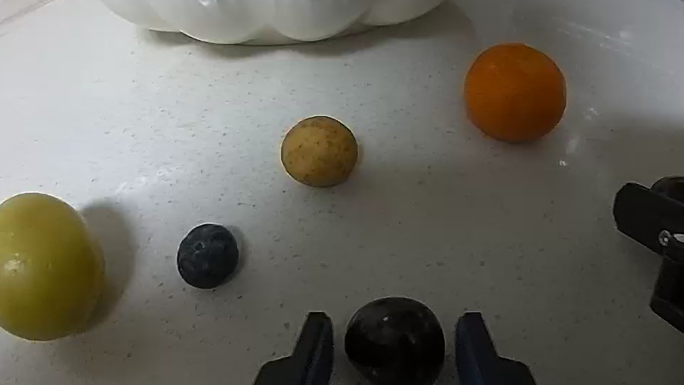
From the camera's view, can you rule out the green fruit at pixel [39, 265] being to the left of the blueberry? Answer: no
After spinning the image a half circle, would the blueberry lie left or right of centre? Answer: right
Pushing the dark plum away from the green fruit at pixel [39, 265]: left or right, camera view? Answer: right
Sorting the dark plum and the green fruit at pixel [39, 265] by pixel row counted from the top, smallest first, which ends up first in the list: the green fruit at pixel [39, 265] or the dark plum? Answer: the green fruit
Does reaching the green fruit at pixel [39, 265] with the camera take a longer move than reaching the speckled yellow fruit at pixel [319, 151]? Answer: no
